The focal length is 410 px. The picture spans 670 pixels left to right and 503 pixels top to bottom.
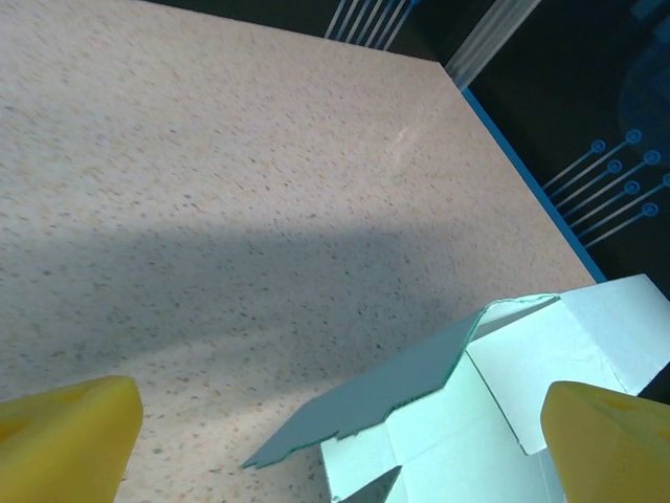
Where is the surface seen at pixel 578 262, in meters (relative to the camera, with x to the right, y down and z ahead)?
(0.335, 0.016, 0.556)

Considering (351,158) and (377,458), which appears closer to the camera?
(377,458)

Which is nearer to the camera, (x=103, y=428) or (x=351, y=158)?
(x=103, y=428)

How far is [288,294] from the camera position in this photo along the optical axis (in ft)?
1.030

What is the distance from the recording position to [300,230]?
0.355m

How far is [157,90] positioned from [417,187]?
0.933 ft

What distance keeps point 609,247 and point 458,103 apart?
312 mm

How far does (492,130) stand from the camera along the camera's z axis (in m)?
0.680

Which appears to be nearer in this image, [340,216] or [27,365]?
[27,365]

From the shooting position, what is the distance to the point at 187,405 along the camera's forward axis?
9.49 inches

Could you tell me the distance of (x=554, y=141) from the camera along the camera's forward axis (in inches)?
24.47

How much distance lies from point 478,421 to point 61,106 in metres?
0.371

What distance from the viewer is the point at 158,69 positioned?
0.378m

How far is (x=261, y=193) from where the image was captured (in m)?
0.356

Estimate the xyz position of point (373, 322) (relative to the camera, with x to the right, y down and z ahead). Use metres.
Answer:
(0.032, 0.059, 0.338)

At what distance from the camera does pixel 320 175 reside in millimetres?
405

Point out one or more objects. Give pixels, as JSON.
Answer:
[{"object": "paper box", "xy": [503, 419]}]

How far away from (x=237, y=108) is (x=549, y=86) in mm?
489
